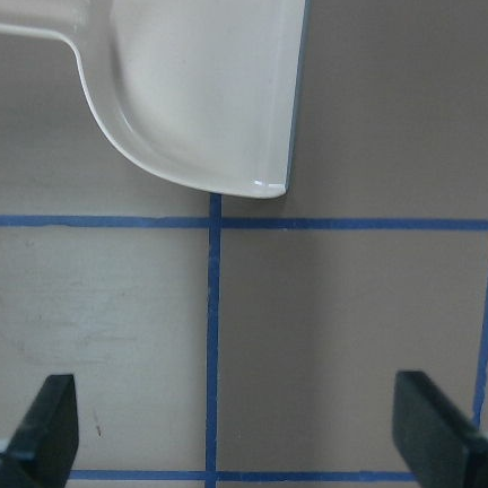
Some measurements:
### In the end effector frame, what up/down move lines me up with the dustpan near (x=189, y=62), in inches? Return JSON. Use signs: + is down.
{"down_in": -5.1}

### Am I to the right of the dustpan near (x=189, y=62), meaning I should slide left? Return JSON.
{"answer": true}

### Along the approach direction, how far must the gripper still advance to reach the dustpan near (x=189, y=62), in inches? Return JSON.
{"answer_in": 11.4}

